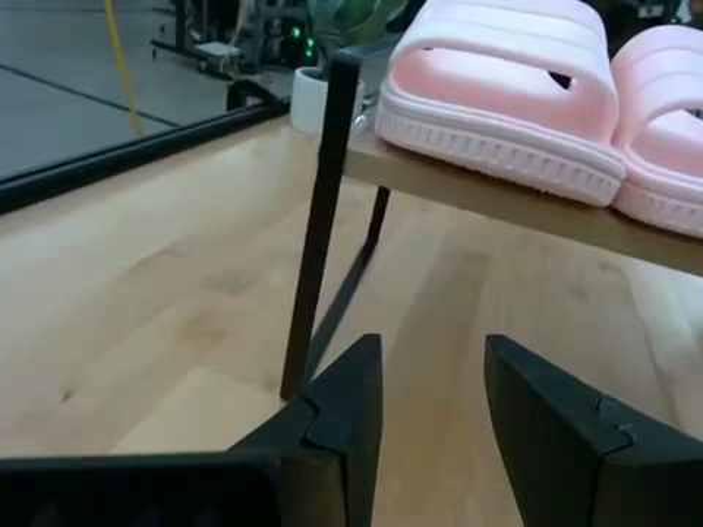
(1) Tell me the distance from the viewpoint to the spot at (248, 188). Use millimetres.
Solution: 491 mm, roughly.
(2) Is it the pink slides at pixel (607, 103) or the spot at (258, 394) that's closer to the camera?
Solution: It looks like the pink slides at pixel (607, 103) is nearer.
(3) Camera-to-spot at (651, 179) range? Use millimetres.
Solution: 160 mm or so.
